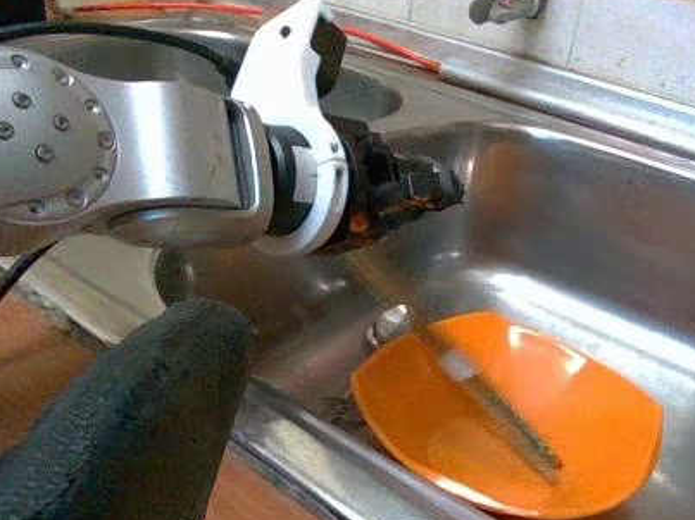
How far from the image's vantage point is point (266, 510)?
0.232 meters

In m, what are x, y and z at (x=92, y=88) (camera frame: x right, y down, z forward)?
(-0.086, -0.058, 0.245)

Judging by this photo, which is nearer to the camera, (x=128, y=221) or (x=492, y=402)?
(x=128, y=221)

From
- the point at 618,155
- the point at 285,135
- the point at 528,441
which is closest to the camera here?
the point at 285,135

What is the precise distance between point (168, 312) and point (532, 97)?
1.910 ft

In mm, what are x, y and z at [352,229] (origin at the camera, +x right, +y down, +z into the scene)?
(3, -14, 320)

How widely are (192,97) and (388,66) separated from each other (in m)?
0.468

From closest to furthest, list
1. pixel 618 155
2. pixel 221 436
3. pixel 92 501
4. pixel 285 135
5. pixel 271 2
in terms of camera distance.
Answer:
pixel 92 501, pixel 221 436, pixel 285 135, pixel 618 155, pixel 271 2

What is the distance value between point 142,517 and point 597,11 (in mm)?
630

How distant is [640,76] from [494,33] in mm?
155

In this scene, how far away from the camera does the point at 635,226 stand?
0.530m

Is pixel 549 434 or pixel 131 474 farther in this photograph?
pixel 549 434

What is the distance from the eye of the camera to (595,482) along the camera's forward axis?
40.8 cm

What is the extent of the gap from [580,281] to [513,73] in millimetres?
214

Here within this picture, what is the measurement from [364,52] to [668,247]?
1.254 ft

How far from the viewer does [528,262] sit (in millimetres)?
598

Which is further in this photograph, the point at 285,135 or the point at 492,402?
the point at 492,402

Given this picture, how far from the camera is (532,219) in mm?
583

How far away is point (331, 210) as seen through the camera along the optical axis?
0.304 metres

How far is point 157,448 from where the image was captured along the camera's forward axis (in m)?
0.075

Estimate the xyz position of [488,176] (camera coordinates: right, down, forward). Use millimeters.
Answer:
(121, -72, 581)

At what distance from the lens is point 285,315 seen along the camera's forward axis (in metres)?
0.512

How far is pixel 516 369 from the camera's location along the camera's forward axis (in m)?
0.501
